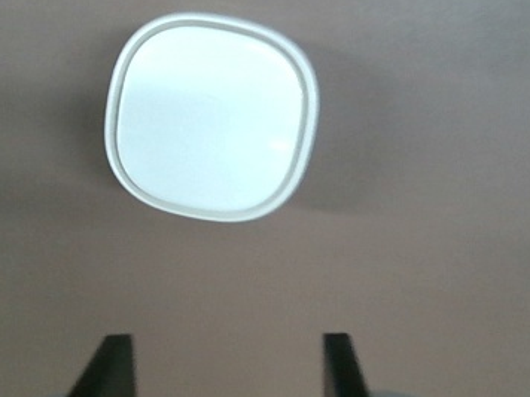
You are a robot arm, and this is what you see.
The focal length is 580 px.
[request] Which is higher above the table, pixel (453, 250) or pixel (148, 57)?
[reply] pixel (148, 57)
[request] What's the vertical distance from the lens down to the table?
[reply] around 0.485 metres
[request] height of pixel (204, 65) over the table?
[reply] around 0.129 metres
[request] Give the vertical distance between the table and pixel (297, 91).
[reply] around 0.131 metres
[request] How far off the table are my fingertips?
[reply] around 0.345 metres
